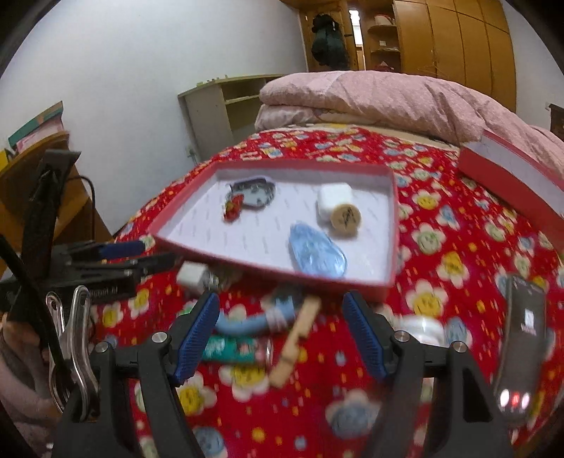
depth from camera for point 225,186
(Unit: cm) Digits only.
33.4

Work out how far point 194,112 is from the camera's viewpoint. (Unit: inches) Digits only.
49.9

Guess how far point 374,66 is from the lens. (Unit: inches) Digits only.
84.9

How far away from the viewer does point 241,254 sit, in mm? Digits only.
228

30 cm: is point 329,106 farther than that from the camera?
yes

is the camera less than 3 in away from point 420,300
no

